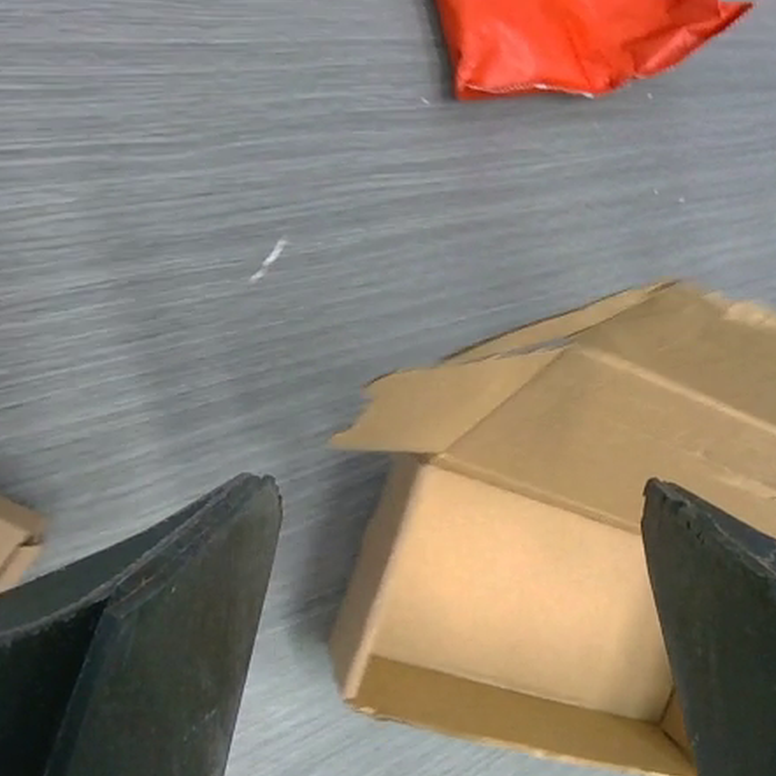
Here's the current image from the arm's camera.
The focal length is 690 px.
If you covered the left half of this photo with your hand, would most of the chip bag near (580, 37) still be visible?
Yes
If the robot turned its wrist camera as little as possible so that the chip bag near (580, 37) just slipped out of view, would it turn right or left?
Left
